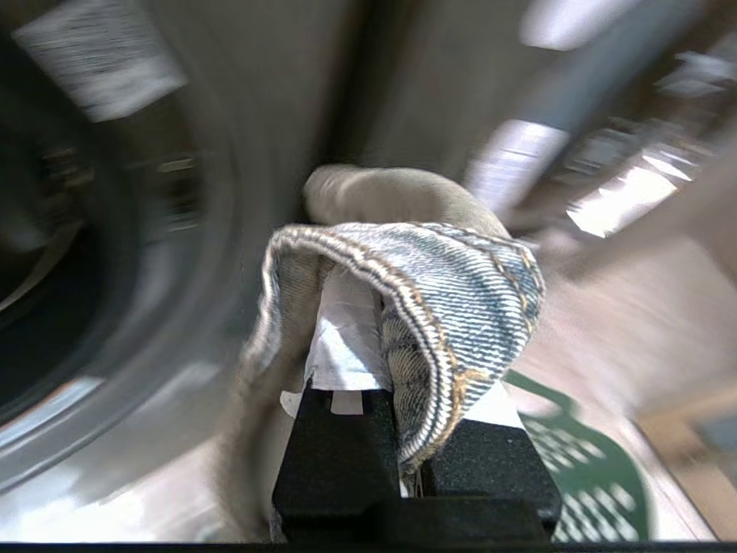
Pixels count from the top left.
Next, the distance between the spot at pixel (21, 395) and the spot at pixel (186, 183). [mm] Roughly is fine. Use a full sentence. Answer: The direct distance between the spot at pixel (21, 395) and the spot at pixel (186, 183) works out to 276 millimeters.
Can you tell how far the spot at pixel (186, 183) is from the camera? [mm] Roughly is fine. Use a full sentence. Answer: The spot at pixel (186, 183) appears at a camera distance of 349 millimeters.
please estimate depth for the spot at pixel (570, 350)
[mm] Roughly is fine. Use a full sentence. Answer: The camera sees the spot at pixel (570, 350) at a depth of 1183 millimeters.
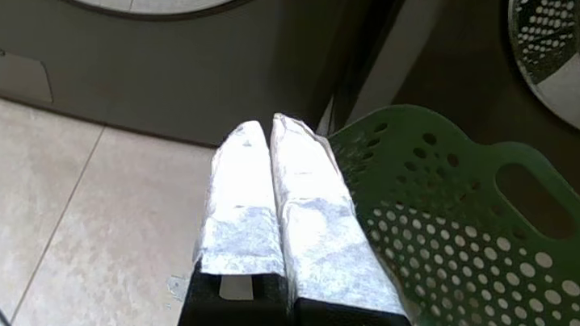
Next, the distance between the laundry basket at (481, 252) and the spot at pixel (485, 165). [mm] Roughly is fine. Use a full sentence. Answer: The direct distance between the laundry basket at (481, 252) and the spot at pixel (485, 165) works out to 136 millimeters.
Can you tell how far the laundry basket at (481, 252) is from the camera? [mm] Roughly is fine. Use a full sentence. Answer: The laundry basket at (481, 252) appears at a camera distance of 743 millimeters.
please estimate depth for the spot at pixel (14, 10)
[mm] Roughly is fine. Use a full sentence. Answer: The camera sees the spot at pixel (14, 10) at a depth of 734 millimeters.
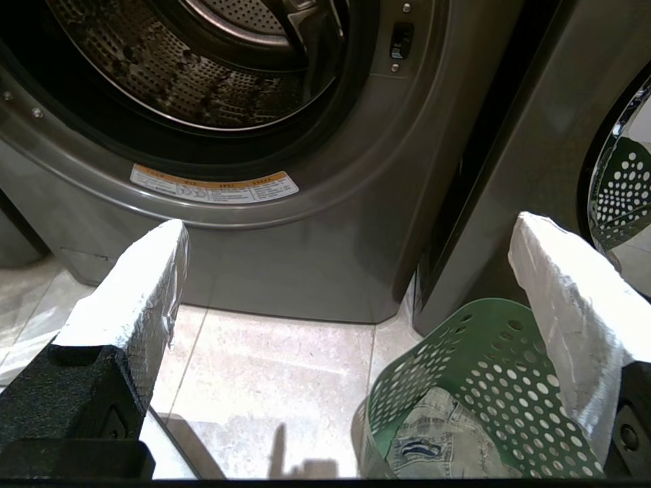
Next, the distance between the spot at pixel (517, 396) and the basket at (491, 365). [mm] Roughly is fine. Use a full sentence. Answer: The direct distance between the spot at pixel (517, 396) and the basket at (491, 365) works out to 57 millimeters.
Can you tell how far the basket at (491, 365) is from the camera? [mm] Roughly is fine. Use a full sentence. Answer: The basket at (491, 365) appears at a camera distance of 679 millimeters.
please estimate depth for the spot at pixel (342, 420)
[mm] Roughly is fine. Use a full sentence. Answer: The camera sees the spot at pixel (342, 420) at a depth of 785 millimeters.
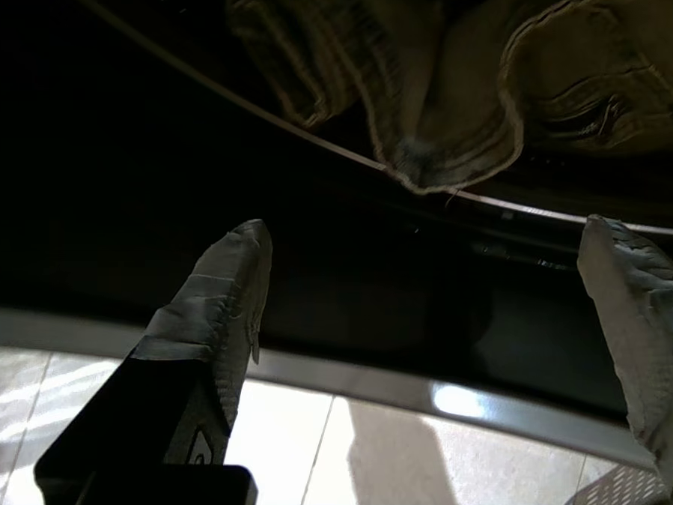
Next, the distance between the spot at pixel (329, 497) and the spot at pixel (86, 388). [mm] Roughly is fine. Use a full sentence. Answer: The direct distance between the spot at pixel (329, 497) and the spot at pixel (86, 388) works out to 329 millimeters.
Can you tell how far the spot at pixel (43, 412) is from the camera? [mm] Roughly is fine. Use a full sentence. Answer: The spot at pixel (43, 412) appears at a camera distance of 622 millimeters.
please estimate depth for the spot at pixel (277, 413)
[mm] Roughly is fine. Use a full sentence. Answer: The camera sees the spot at pixel (277, 413) at a depth of 618 millimeters.
